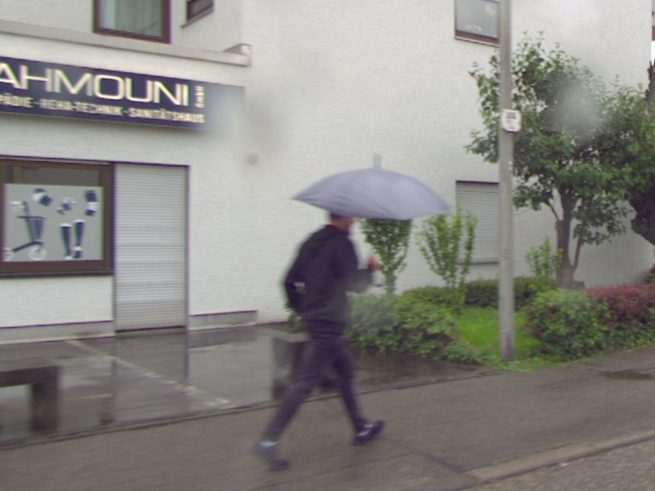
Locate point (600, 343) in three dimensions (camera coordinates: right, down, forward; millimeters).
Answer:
(2956, 1037, 8447)

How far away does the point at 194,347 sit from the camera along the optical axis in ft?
36.0

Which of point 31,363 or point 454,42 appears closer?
point 31,363

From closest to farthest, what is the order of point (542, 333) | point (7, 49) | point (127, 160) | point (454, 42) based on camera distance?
point (542, 333)
point (7, 49)
point (127, 160)
point (454, 42)

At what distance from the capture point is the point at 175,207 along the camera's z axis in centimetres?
1087

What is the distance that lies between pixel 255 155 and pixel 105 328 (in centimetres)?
291

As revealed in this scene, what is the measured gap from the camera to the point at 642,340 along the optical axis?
8.92 metres

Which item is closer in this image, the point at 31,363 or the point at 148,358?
the point at 31,363

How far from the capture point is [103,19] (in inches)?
525

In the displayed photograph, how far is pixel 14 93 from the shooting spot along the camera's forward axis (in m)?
9.67

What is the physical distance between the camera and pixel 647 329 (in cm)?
900

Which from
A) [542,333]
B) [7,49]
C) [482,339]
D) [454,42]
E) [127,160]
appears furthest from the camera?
[454,42]

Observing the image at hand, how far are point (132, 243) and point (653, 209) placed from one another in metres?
8.11

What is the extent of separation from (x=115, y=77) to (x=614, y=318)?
6581 millimetres

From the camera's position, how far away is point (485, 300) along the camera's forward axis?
1194cm

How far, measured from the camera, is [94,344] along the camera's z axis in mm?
10250

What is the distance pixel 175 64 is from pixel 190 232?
6.99 ft

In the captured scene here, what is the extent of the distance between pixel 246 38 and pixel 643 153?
571 centimetres

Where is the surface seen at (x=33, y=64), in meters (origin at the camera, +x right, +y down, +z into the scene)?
(-3.33, -2.02, 9.76)

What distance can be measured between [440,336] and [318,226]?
338 cm

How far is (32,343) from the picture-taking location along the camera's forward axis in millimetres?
9833

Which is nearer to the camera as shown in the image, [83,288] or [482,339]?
[482,339]

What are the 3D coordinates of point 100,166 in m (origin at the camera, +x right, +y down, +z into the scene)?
(-2.74, -0.94, 10.34)
